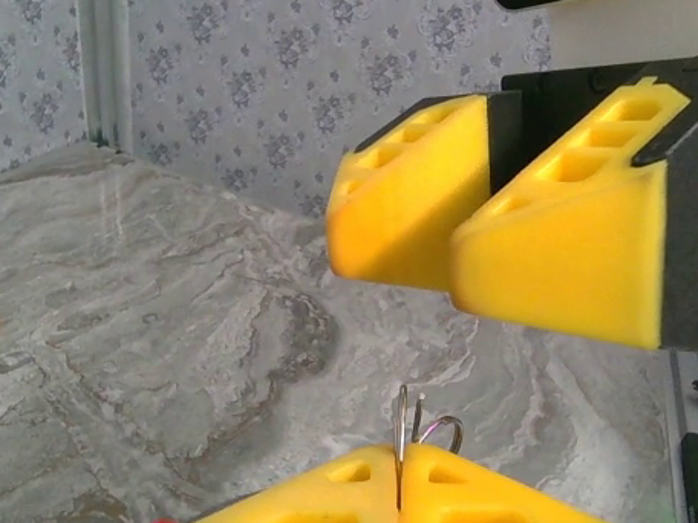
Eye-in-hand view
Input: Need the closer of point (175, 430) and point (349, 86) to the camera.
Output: point (175, 430)
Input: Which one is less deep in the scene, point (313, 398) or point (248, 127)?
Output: point (313, 398)
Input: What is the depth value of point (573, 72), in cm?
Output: roughly 15.9 cm
